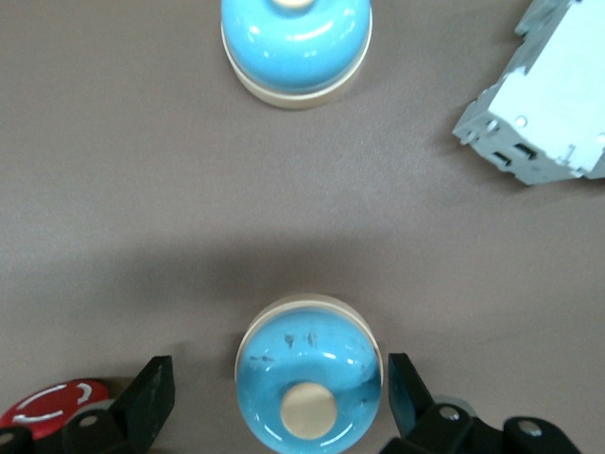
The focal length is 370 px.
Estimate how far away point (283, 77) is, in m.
0.140
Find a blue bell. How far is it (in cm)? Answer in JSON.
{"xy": [310, 374], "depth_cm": 13.3}
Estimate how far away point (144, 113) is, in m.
0.165
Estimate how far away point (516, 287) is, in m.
0.163
